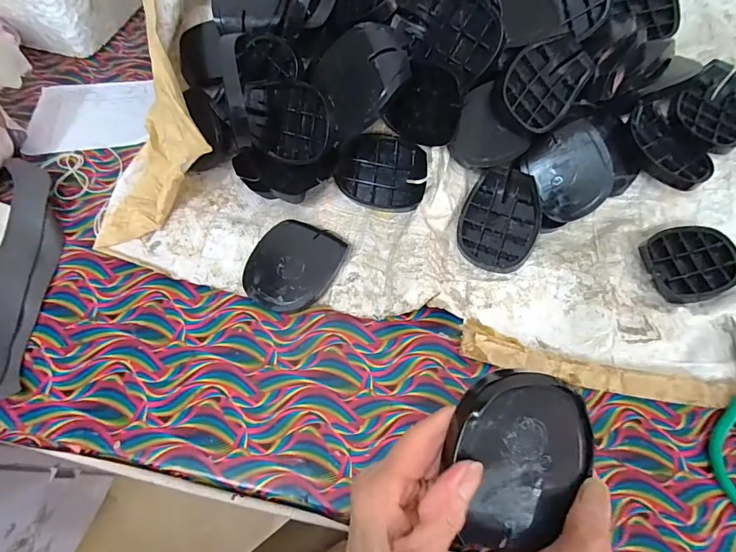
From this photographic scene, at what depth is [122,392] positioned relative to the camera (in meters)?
0.398

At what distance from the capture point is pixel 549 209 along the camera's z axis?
1.566 ft

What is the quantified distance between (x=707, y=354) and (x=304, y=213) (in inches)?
18.37

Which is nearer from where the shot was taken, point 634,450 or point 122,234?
point 634,450

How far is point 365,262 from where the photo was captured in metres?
0.463

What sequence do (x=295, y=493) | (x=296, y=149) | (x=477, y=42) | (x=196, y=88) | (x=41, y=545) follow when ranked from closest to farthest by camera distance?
(x=295, y=493) → (x=477, y=42) → (x=296, y=149) → (x=196, y=88) → (x=41, y=545)

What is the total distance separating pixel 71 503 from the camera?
808 mm

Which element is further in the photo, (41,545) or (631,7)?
(41,545)

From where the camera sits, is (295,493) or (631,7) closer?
(295,493)

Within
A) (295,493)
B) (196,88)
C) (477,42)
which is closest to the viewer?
(295,493)

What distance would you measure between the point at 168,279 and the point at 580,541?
43.1 centimetres

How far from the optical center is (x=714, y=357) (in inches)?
16.76

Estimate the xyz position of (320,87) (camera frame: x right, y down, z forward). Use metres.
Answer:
(-0.052, -0.205, 0.444)

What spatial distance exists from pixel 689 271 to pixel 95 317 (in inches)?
26.20

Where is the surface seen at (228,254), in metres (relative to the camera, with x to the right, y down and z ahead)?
(-0.159, -0.025, 0.466)

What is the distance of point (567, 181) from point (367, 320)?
0.908 ft

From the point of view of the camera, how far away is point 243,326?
431mm

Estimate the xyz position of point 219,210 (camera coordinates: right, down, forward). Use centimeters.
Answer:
(-18.0, -7.9, 49.4)

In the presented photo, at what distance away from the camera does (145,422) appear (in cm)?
38.5

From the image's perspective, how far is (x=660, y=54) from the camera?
0.497 metres

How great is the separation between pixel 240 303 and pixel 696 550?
478 mm

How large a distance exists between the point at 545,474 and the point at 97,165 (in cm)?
60.8

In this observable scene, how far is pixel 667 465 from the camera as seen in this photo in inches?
15.09
